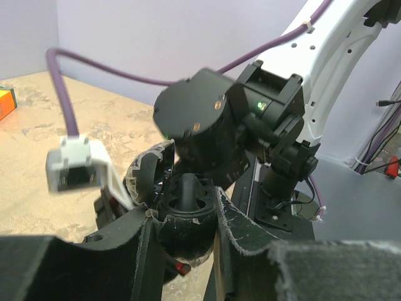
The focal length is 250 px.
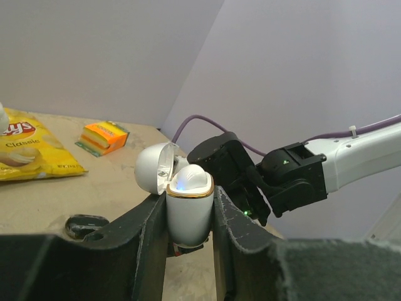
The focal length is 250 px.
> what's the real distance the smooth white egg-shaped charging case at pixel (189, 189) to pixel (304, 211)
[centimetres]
My estimate is 71.8 centimeters.
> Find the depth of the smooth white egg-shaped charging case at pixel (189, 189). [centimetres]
Somewhere near 11.2 centimeters.
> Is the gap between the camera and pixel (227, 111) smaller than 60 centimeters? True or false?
False.
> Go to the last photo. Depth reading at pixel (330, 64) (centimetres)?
69.0 centimeters.
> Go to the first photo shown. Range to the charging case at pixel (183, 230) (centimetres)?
Roughly 9.1 centimeters from the viewpoint.
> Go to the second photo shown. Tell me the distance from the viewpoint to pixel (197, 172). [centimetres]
The depth is 11.6 centimeters.
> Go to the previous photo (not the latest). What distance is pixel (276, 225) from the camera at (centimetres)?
Looks like 43.6 centimeters.
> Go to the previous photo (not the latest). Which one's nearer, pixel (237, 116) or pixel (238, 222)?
Pixel (238, 222) is closer to the camera.
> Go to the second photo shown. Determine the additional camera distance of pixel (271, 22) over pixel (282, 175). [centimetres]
Looks like 49.0 centimeters.
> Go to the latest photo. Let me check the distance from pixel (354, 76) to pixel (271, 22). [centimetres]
Straight line: 31.0 centimeters.
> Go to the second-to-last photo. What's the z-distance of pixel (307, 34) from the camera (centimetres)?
Maybe 25.3 centimeters.
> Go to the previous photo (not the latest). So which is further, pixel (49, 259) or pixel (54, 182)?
Farther: pixel (54, 182)
